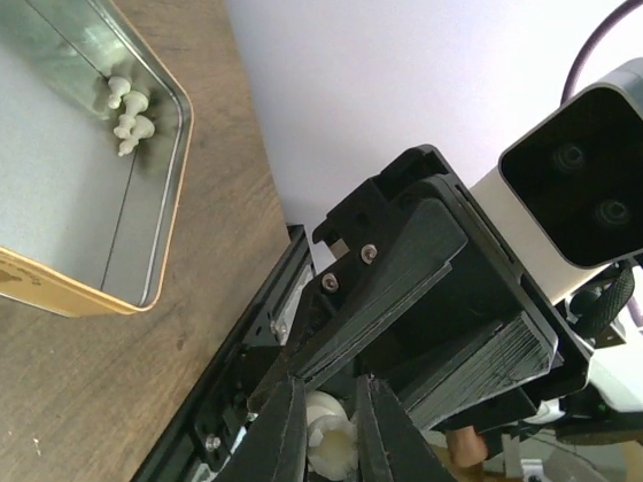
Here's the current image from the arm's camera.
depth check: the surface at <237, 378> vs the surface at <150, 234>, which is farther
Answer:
surface at <237, 378>
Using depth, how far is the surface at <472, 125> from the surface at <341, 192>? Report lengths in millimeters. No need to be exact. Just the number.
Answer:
216
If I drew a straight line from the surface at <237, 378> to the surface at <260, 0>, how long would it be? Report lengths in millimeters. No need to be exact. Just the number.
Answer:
493
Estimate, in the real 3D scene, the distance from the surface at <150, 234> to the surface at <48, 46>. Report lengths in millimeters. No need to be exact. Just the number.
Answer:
144
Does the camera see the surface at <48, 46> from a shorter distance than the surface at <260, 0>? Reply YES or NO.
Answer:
YES
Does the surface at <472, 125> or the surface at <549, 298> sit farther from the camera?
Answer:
surface at <472, 125>
